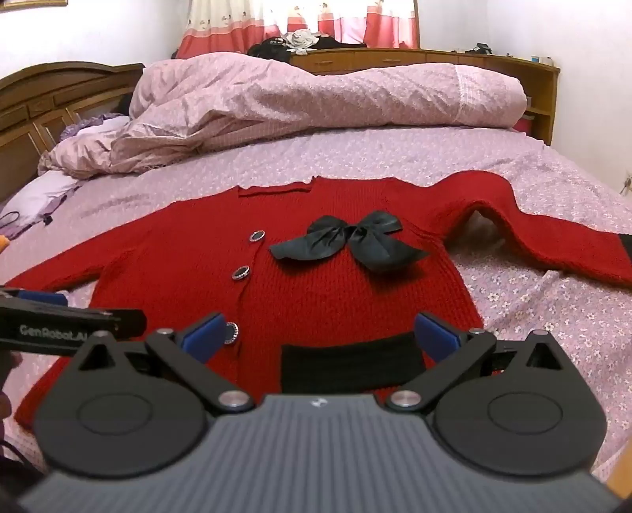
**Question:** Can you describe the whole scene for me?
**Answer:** This is a bedroom where a red cardigan-style sweater with a dark bow and silvery buttons is spread on a pale pink floral sheet. A bunched-up pink blanket lies across the far part of the bed, with wooden furniture and a red and cream curtain behind it. A black and grey gripper with blue pads fills the lower part of the view.

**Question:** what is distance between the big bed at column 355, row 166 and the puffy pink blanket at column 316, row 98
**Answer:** ~30.0 centimeters

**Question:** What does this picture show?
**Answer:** A red knitted sweater with a black bow is laid out on a bed, with a gripper's dark jaws in the foreground.

